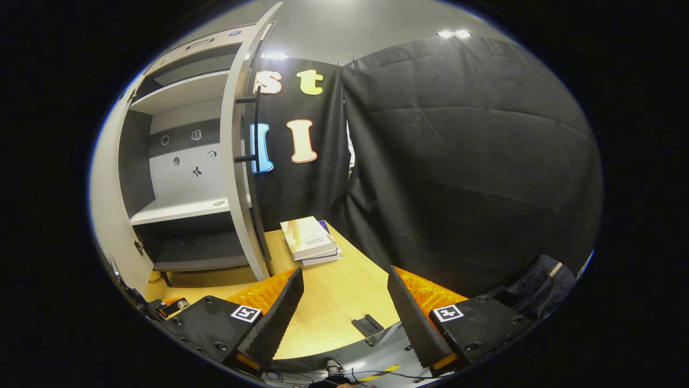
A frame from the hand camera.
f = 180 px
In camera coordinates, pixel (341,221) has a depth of 1273 mm.
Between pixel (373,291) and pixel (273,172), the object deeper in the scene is pixel (273,172).
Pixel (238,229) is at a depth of 207 mm.
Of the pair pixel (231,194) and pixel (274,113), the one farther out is pixel (274,113).
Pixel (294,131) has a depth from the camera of 932 mm.
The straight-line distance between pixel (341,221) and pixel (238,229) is 1084 mm.
